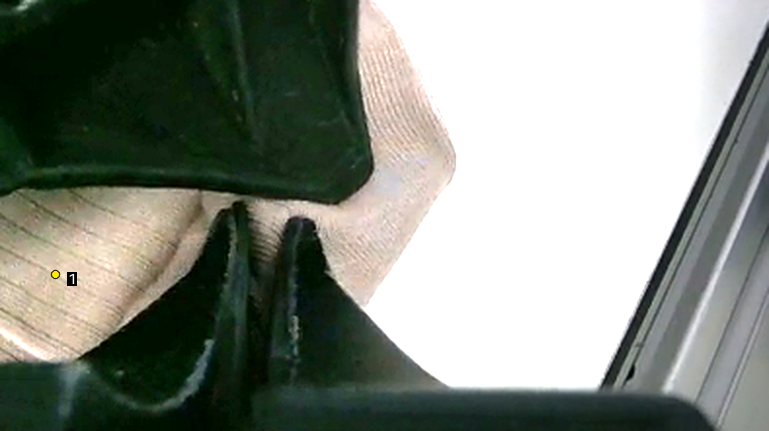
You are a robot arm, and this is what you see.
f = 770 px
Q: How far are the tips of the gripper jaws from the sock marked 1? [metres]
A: About 0.046 m.
